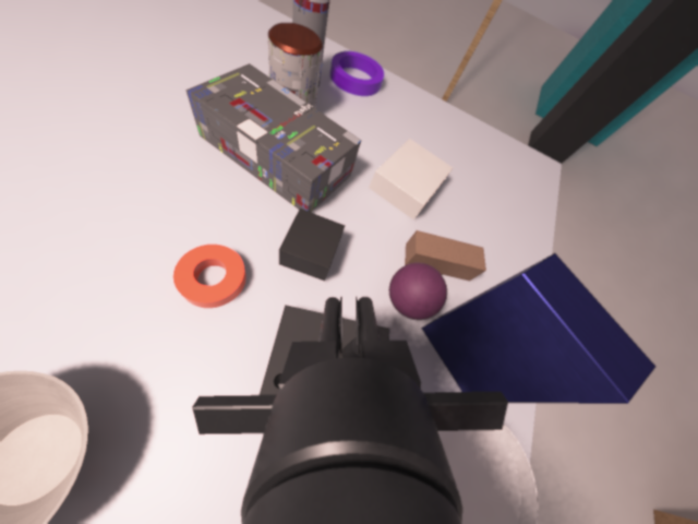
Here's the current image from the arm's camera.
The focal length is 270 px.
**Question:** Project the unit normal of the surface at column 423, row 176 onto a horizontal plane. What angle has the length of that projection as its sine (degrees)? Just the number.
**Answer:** 0

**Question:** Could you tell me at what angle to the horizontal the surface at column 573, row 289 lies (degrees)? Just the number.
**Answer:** 0

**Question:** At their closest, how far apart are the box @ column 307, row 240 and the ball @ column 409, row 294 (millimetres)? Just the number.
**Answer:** 72

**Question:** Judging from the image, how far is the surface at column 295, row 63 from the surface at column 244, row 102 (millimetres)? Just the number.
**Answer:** 88

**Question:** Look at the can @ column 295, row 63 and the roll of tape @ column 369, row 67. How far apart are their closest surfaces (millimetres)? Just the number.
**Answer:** 87

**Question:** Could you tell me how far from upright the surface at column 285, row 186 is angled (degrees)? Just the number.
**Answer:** 0

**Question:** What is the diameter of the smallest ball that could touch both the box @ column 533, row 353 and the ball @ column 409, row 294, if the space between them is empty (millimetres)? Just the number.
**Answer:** 4

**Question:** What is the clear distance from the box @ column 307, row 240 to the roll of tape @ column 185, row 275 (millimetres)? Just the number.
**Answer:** 39

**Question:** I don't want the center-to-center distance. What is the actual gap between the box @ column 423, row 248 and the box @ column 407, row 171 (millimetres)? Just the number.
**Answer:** 46

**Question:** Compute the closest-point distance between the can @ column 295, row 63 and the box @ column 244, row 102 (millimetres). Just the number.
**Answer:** 9

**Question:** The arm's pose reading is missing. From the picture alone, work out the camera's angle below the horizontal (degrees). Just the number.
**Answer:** 60

